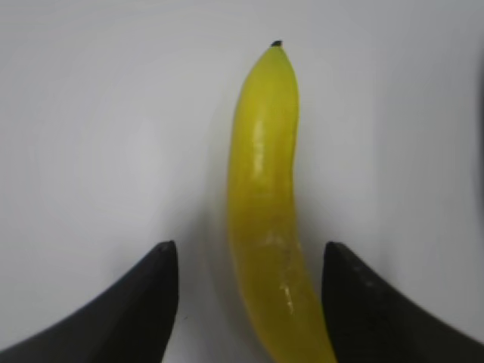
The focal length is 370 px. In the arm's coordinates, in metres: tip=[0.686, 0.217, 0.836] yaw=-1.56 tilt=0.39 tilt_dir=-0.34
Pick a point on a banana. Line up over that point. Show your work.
Banana: pixel (264, 188)
Going straight down, the gripper lands at: (229, 240)
Gap right in the image ≈ 0.008 m
Gap up in the image ≈ 0.028 m
Image right, in the arm's axes = (cos(yaw), sin(yaw)) = (cos(-1.56), sin(-1.56)) = (0.011, -1.000)
Image up, in the arm's axes = (-sin(yaw), cos(yaw)) = (1.000, 0.011)
Move = gap right × image right + gap up × image up = 0.008 × (0.011, -1.000) + 0.028 × (1.000, 0.011) = (0.028, -0.008) m
Goal = tip + move = (0.686, 0.217) + (0.028, -0.008) = (0.714, 0.209) m
Length of the move = √(0.028² + (-0.008)²) = 0.029 m
Lined up to begin with (within 0.02 m)? 0.029 ≥ 0.02, so no
